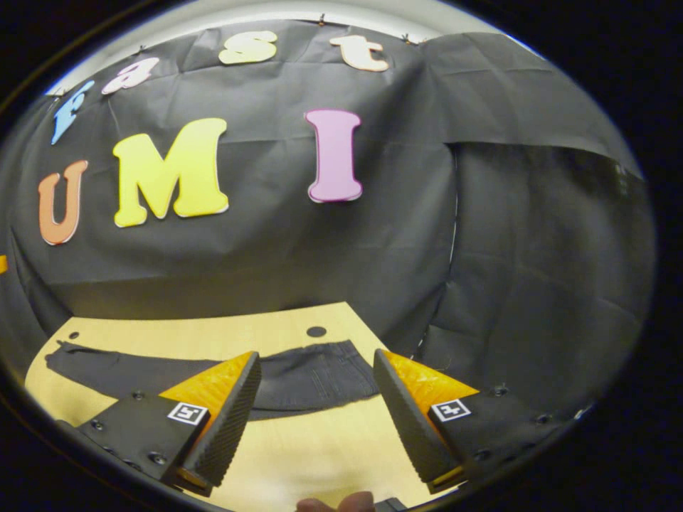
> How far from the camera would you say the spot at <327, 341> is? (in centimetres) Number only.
53.6
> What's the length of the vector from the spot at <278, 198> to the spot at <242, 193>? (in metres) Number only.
0.093
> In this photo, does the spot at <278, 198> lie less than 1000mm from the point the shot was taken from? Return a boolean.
true
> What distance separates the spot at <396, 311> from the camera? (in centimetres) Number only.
78.0
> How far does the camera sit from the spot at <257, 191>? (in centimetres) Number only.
52.4
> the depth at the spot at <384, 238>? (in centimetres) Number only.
73.5
